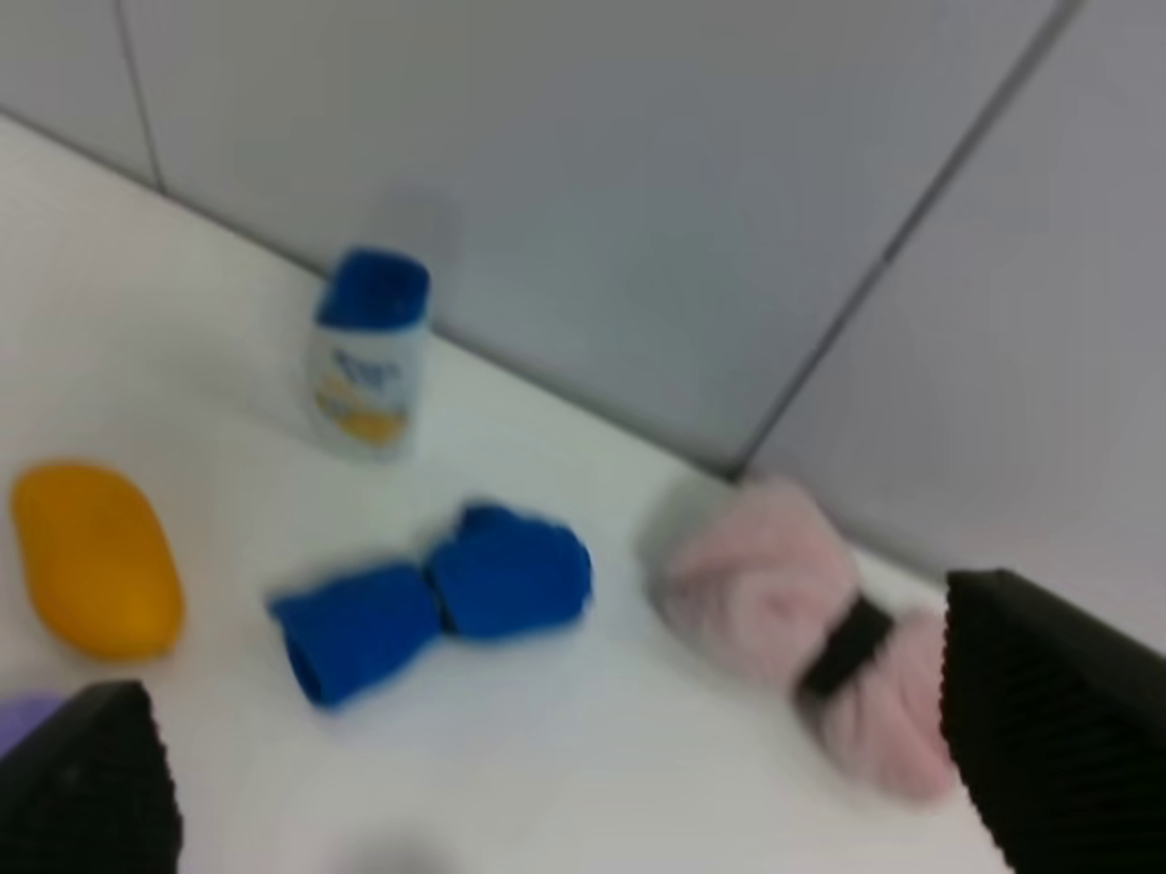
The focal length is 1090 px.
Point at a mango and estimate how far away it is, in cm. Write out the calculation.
Position in the image: (95, 556)
Opposite edges: (72, 461), (122, 660)
Size in pixels = sqrt((122 - 72)^2 + (660 - 461)^2) = 205 px
Actual size: about 9.8 cm
Distance = focal length * actual size / size in pixels = 1090 * 9.8 / 205 = 52.1 cm
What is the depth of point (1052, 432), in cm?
51.0
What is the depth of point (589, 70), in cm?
45.2
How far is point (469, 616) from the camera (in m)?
0.518
